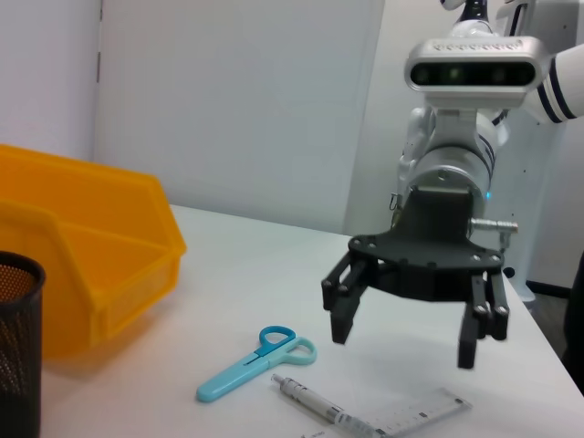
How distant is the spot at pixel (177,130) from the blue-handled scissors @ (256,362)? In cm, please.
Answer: Estimated: 49.0 cm.
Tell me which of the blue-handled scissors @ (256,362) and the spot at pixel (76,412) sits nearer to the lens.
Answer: The spot at pixel (76,412) sits closer.
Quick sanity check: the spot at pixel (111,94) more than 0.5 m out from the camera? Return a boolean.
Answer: true
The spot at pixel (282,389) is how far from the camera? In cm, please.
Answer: Maybe 41.6 cm.
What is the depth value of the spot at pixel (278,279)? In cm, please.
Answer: That's 62.3 cm.
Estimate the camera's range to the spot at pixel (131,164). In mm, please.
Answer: Approximately 859 mm.
